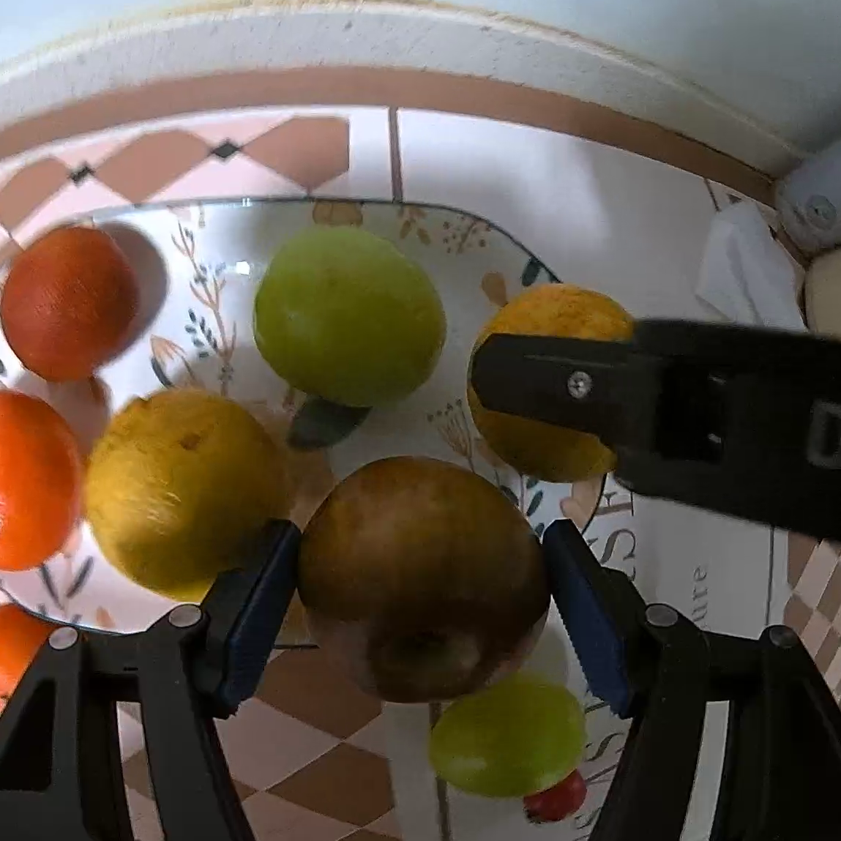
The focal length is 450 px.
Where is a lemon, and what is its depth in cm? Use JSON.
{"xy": [187, 477], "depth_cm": 9.6}
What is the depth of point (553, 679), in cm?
17.2
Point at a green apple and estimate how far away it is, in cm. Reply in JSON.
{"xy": [349, 321], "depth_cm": 11.6}
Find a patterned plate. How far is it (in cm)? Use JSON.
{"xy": [198, 259], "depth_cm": 15.3}
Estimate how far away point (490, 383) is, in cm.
10.6
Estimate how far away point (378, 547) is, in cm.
8.7
